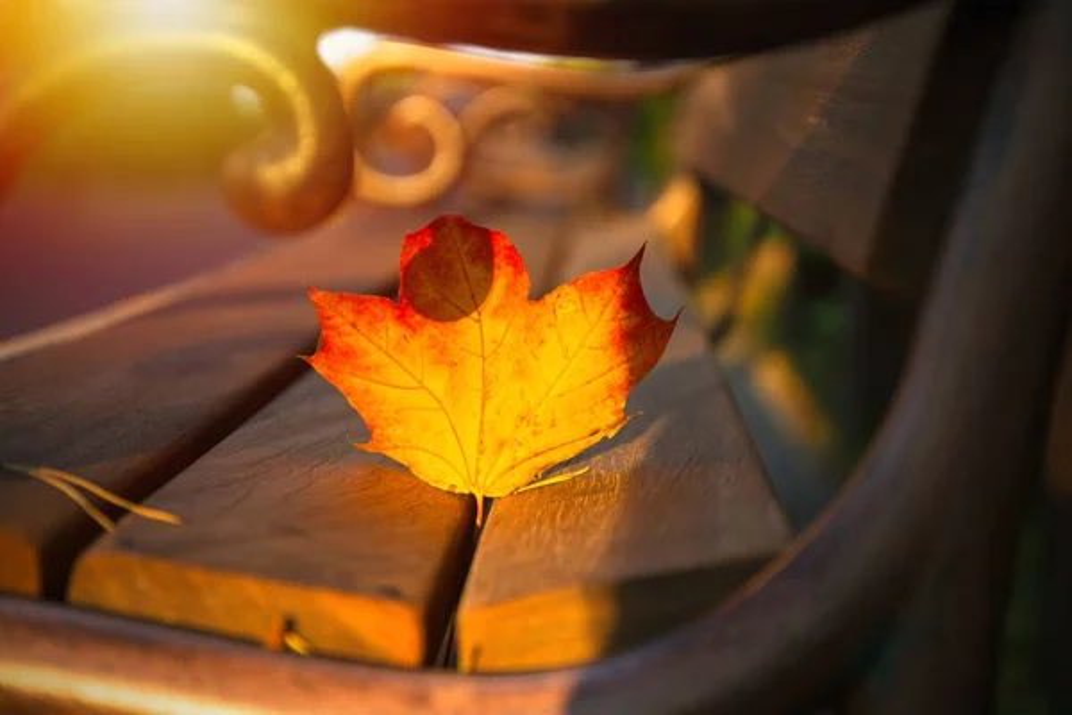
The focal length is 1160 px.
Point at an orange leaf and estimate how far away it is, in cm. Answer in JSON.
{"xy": [488, 360], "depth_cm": 33.8}
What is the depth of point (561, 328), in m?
0.337
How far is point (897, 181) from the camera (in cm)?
33.9
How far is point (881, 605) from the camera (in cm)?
28.3
